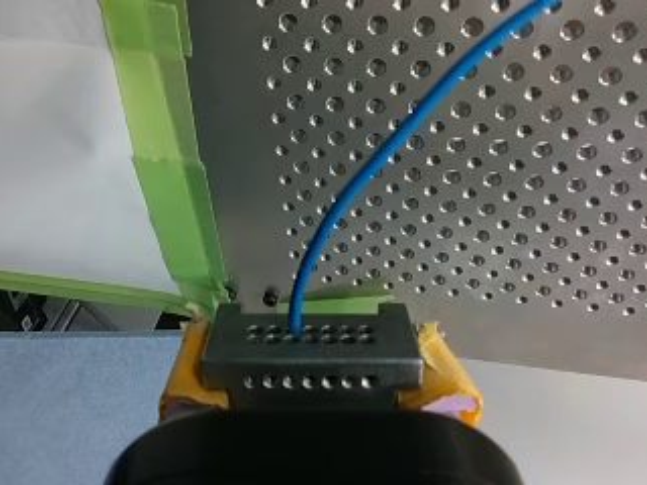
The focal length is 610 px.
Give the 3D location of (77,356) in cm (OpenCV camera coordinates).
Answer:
(-18.9, 8.8, 46.1)

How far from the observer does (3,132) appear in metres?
0.36

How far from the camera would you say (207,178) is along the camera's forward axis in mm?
354

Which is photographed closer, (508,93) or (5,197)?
(508,93)

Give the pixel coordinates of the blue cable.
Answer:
[405,130]

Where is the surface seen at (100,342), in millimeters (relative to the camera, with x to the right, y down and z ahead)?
(-169, 76, 454)

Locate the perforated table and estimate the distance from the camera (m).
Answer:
(579, 203), 0.319 m

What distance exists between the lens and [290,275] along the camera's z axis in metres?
0.40

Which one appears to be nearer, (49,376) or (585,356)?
(585,356)

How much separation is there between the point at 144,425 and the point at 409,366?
45.4 cm

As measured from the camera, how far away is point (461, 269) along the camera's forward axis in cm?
37.0

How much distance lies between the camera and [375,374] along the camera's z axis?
0.357ft

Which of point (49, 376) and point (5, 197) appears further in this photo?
point (49, 376)

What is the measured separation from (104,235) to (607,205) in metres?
0.31

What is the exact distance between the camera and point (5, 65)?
1.084ft

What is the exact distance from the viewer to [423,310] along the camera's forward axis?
0.40m

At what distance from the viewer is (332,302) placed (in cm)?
40.9

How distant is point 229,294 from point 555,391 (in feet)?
0.81

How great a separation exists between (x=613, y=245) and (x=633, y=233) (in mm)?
12
